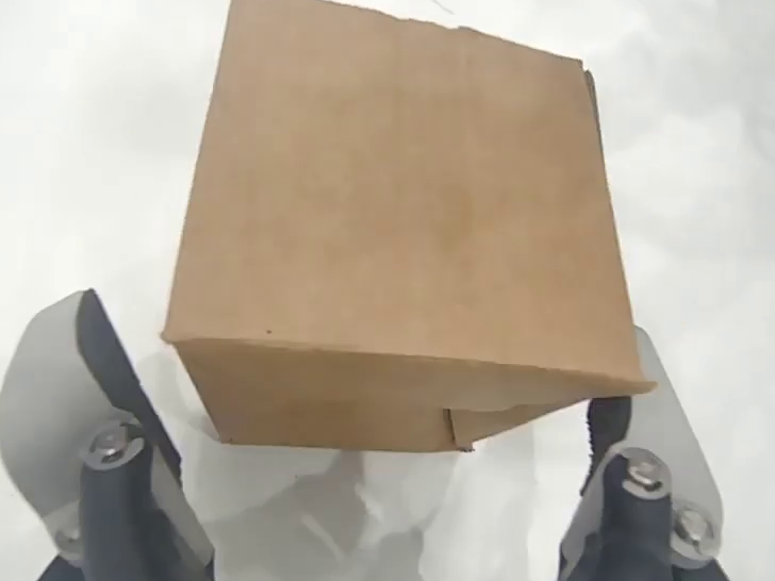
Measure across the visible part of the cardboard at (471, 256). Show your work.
Physical span ≈ 7.6 cm
Endpoints: (190, 200), (625, 287)
Span in the image = sqrt((625 - 190)^2 + (287 - 200)^2) = 444 px
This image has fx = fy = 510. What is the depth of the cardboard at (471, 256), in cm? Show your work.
Distance = focal length * physical span / span in the image = 510 * 7.6 / 444 = 8.7 cm
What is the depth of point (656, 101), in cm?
24.9
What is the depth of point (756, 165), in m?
0.250
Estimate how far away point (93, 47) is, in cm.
18.5
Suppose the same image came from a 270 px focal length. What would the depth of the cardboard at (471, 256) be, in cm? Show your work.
Distance = focal length * physical span / span in the image = 270 * 7.6 / 444 = 4.6 cm
